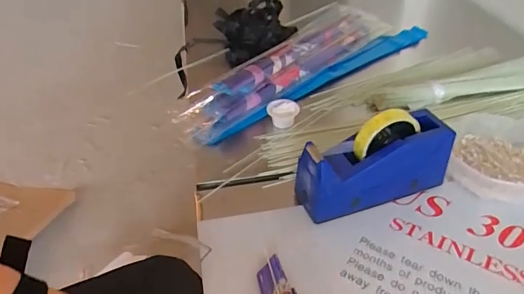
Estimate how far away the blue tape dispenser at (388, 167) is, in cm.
54.8
